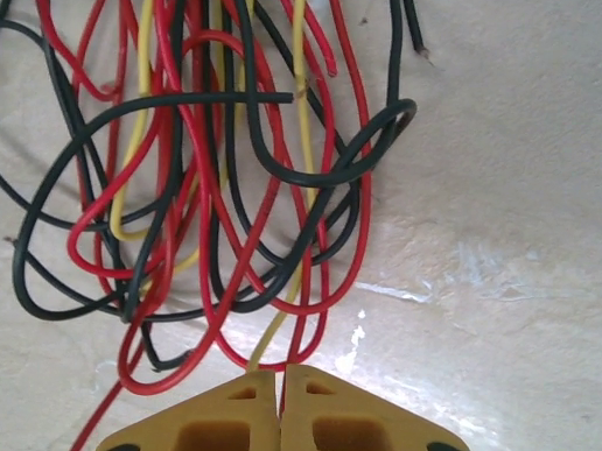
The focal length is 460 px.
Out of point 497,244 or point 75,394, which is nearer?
point 497,244

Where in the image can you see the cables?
(202, 181)

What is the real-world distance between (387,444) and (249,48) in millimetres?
103

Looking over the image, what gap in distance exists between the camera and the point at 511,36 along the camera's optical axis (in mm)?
146

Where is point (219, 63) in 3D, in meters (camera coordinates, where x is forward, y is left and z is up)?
(0.155, 0.028, 0.055)

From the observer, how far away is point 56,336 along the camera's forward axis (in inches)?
7.97

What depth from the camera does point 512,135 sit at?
0.490 feet

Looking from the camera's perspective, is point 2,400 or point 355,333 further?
point 2,400

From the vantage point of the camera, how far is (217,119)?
0.515 ft

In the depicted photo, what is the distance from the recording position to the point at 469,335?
0.161 metres

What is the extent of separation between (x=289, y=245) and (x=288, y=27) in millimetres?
78

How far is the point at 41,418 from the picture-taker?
21.2 cm

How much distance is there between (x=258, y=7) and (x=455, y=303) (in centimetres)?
12.3

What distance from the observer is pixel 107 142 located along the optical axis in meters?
0.183

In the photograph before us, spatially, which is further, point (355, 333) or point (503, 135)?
point (355, 333)

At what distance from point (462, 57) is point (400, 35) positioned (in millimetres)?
21

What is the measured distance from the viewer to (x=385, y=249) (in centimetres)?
16.4

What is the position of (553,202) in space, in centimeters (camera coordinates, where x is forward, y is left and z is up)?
(14.9, -8.0, 0.7)
